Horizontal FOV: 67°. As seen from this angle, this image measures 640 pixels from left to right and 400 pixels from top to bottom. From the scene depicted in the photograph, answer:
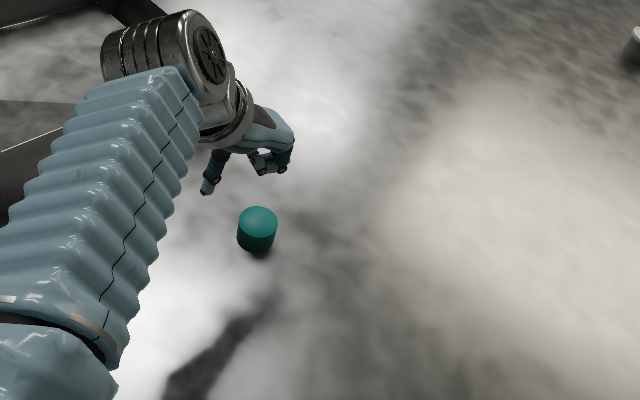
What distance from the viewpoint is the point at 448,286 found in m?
0.691

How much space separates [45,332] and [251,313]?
0.434 meters

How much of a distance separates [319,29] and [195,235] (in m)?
0.583

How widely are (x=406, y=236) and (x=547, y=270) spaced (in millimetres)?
229

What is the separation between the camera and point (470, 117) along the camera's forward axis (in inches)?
37.59

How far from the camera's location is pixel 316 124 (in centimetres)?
84.3

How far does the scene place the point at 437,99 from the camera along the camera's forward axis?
3.176 feet

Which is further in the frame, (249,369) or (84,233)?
(249,369)

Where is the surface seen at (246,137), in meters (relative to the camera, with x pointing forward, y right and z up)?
(0.427, -0.065, 0.055)

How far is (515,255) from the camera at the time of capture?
0.756 m

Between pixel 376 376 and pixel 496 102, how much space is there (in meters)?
0.662

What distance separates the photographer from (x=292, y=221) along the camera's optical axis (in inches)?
27.64

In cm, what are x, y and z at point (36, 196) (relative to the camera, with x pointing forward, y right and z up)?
(23.7, -13.9, 0.2)

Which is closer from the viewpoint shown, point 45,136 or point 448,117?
point 45,136

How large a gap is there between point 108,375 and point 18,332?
4.4 cm

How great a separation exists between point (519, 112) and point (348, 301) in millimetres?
608

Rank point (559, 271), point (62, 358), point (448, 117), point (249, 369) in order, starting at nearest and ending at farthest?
1. point (62, 358)
2. point (249, 369)
3. point (559, 271)
4. point (448, 117)

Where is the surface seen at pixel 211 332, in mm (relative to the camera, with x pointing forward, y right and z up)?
(575, -128, -157)

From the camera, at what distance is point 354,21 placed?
1.084 meters

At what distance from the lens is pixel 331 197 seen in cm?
74.7

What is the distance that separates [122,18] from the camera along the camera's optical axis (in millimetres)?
885

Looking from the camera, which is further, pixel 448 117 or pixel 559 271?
pixel 448 117

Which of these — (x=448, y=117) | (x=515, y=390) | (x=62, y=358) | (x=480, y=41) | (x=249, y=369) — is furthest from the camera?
(x=480, y=41)
